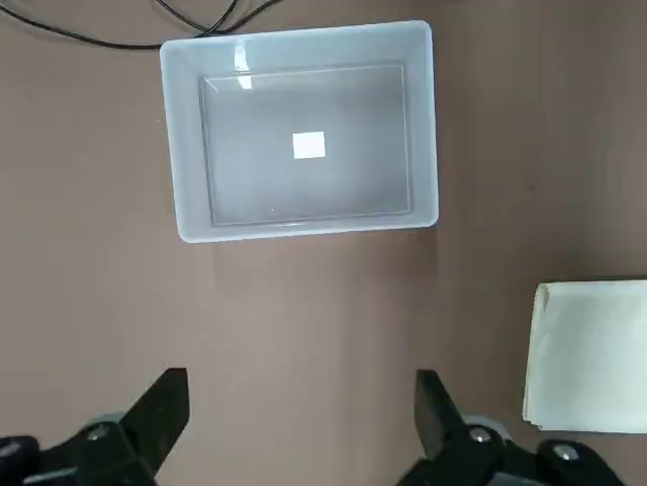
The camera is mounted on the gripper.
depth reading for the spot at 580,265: 58.2 cm
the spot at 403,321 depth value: 59.4 cm
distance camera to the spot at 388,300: 59.1 cm
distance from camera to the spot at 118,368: 60.9 cm
